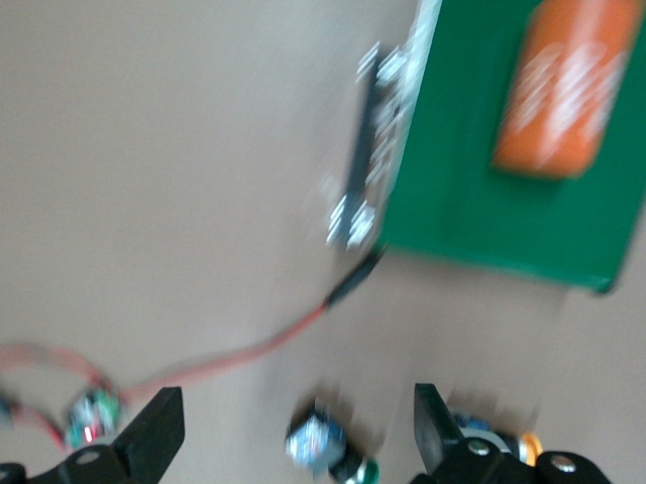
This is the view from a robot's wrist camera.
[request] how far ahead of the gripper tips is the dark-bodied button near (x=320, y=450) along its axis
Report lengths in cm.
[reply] 13.0
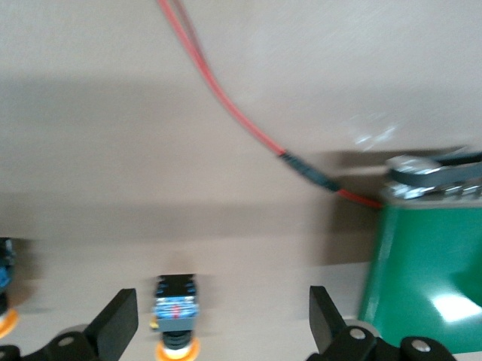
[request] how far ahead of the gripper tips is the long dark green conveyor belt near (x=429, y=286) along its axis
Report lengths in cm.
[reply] 5.7
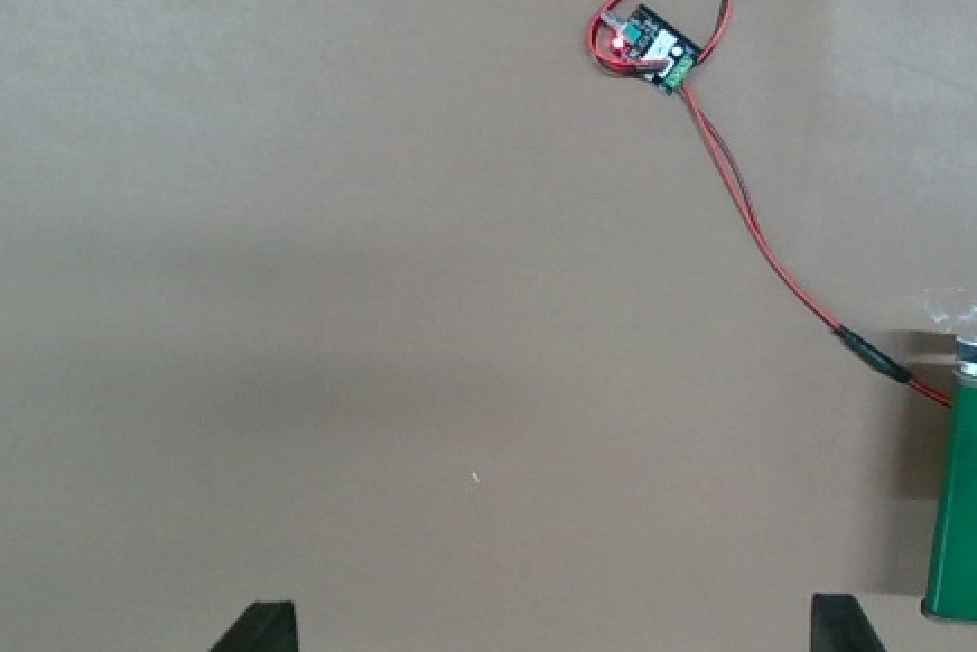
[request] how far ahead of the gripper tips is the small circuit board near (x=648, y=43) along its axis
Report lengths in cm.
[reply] 39.3
